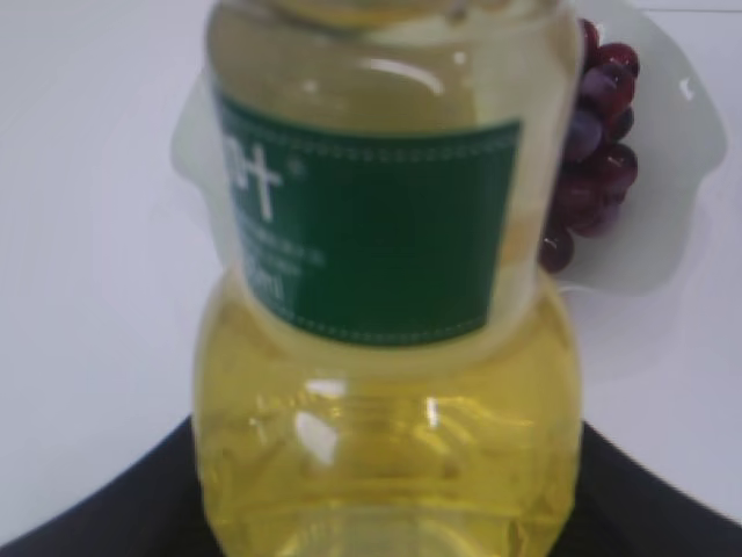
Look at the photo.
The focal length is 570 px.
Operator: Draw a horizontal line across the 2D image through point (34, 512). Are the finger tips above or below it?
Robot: above
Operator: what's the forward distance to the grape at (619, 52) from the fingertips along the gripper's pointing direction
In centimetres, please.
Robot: ~12.5 cm
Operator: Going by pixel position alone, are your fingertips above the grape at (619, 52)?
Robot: no
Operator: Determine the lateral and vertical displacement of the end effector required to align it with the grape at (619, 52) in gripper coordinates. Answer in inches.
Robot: 3.5 in to the right, 2.7 in up
